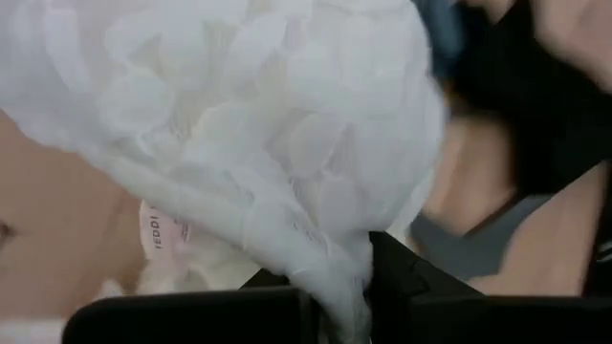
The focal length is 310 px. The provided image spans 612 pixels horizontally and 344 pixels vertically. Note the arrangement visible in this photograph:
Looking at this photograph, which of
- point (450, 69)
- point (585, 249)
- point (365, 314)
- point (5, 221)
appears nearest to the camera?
point (365, 314)

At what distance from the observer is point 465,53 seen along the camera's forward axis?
0.270m

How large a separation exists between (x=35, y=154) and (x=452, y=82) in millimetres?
329

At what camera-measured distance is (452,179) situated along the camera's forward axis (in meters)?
0.287

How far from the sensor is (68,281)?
0.202m

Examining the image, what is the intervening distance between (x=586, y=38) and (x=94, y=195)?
525 mm

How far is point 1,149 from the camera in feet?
0.651

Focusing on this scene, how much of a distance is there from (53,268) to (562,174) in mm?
405

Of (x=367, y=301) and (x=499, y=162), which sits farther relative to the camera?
(x=499, y=162)

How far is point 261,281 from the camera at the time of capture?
6.5 cm

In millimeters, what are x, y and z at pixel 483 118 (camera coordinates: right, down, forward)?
(171, -55, 301)

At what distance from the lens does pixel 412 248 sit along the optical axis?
0.262m

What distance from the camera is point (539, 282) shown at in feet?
0.997

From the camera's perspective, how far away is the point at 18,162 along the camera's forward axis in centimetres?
20.0

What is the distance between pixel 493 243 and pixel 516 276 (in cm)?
4.9

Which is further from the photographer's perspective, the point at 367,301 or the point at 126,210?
the point at 126,210

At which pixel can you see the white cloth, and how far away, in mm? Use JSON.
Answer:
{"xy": [334, 277], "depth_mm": 73}

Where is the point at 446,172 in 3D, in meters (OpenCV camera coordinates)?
(0.127, -0.002, 0.286)
